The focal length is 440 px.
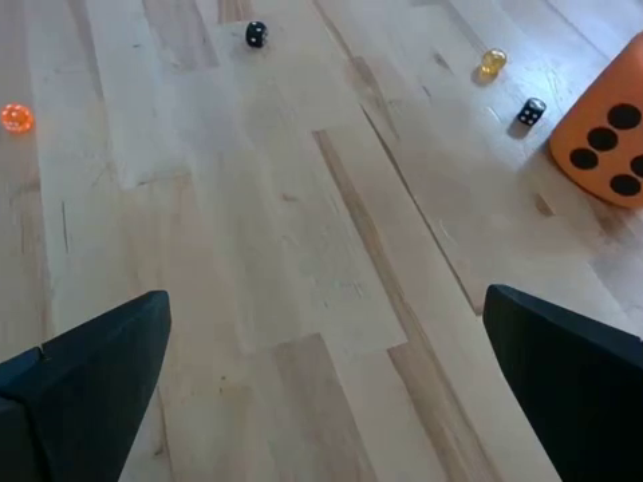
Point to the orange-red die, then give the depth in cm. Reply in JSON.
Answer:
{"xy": [640, 114], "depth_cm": 26.2}

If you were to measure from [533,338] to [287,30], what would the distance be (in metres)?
0.33

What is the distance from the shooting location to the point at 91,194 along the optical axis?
25.9cm

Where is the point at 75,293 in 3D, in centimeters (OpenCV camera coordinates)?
(-13.4, 2.9, 22.9)

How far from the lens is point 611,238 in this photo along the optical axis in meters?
0.29

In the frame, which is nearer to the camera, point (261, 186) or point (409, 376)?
point (409, 376)

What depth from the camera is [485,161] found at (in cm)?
31.0

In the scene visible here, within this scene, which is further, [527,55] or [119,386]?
[527,55]

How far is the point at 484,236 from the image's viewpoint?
280 millimetres

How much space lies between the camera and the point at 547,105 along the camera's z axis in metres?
0.34

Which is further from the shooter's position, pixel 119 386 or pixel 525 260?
pixel 525 260

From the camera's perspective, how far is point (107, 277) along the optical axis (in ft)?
0.77

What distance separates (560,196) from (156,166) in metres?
0.27

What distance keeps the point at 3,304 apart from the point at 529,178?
1.093 feet

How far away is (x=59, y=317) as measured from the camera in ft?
0.73

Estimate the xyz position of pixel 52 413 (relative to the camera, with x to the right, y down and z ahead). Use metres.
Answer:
(-0.039, 0.025, 0.061)

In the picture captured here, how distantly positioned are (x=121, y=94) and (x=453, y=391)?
28.8 cm

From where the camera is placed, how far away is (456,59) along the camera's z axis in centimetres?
35.9
